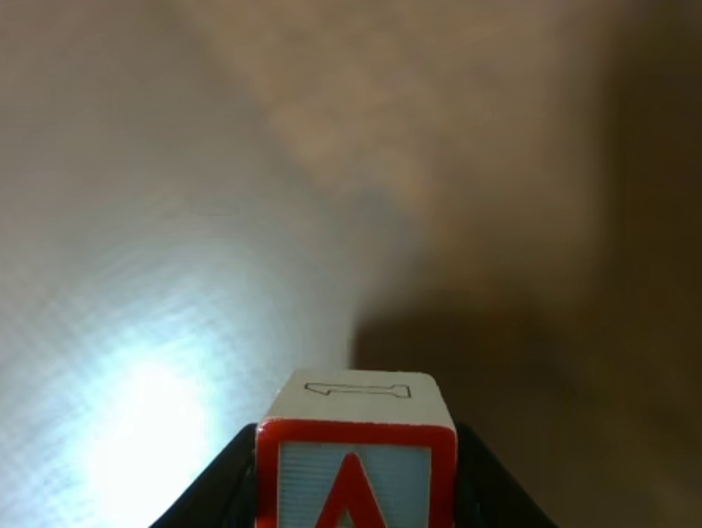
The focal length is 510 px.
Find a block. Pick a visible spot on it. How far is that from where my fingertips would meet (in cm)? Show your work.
Where the fingertips would meet: pixel (345, 451), depth ≈ 9.5 cm
Block: pixel (354, 435), depth ≈ 7.4 cm
Forward = object depth − fingertip depth = 7.4 − 9.5 = -2.1 cm
Right of the fingertips ≈ 0.2 cm
Down from the fingertips ≈ -1.0 cm
Distance = √(forward² + right² + down²) = √((-2.1)² + 0.2² + (-1.0)²) = 2.3 cm
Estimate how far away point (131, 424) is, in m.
0.131
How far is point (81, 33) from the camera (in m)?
0.128
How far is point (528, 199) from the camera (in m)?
0.124
